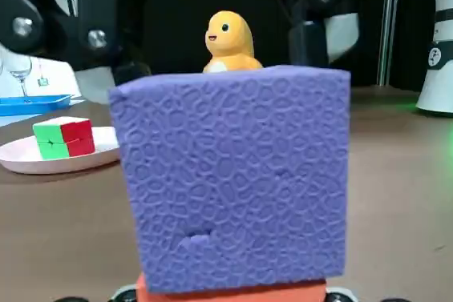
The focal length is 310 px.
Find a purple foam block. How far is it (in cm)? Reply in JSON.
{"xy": [234, 157], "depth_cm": 8.0}
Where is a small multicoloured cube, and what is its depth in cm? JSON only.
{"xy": [63, 137], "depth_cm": 39.7}
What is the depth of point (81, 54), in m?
0.128
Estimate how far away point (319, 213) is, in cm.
8.8
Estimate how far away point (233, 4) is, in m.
1.158
